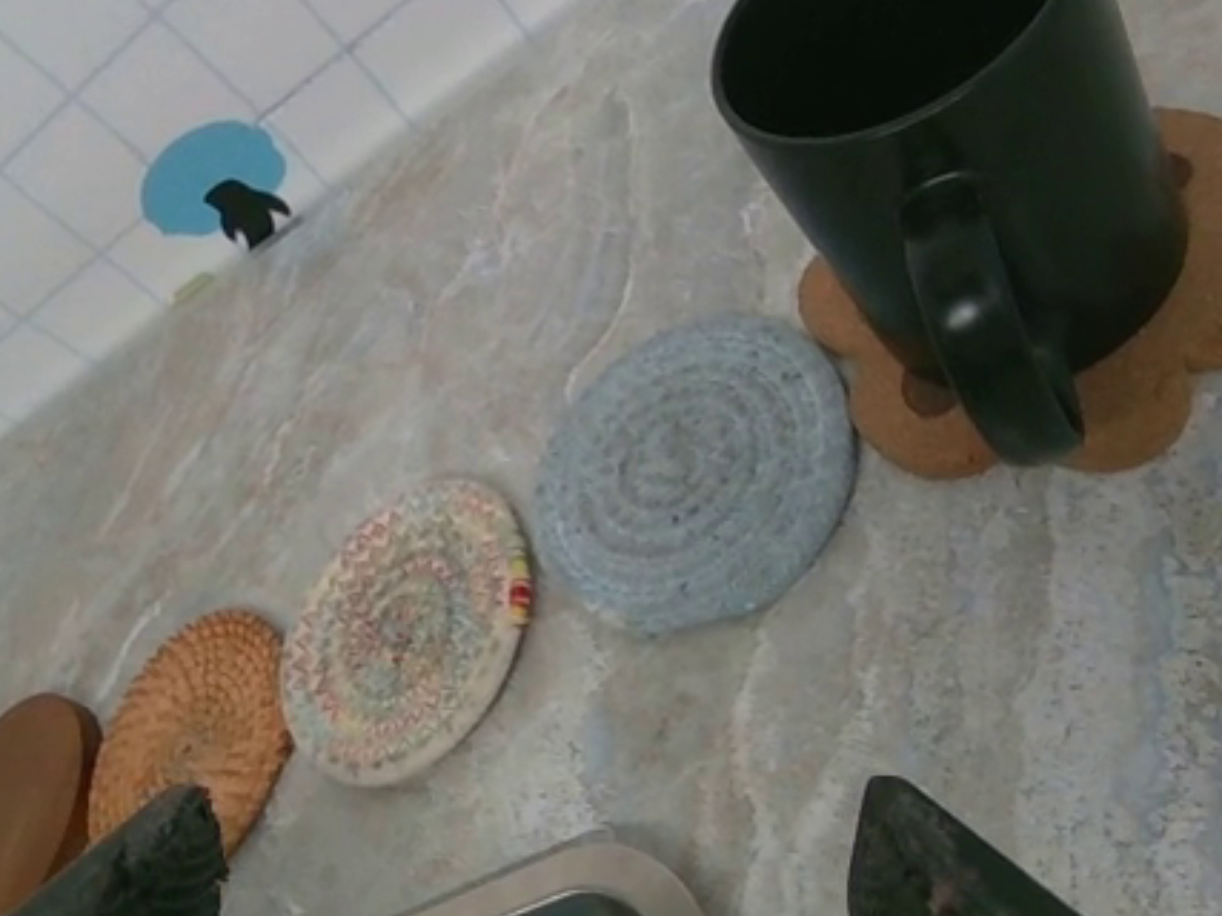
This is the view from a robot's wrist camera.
How far into the scene is the blue-grey coaster at pixel 693,476, counting from the camera (inches)? No need to be exact. Answer in a sentence.

The camera is 13 inches from the blue-grey coaster at pixel 693,476.

Give me the direct distance from the black mug at pixel 922,72 to the multicoloured coaster at pixel 402,645. [inches] No need to be exact. Tell me briefly.

~9 inches

Determine the physical width of the blue-grey coaster at pixel 693,476. [inches] No need to be exact. Tell me briefly.

4 inches wide.

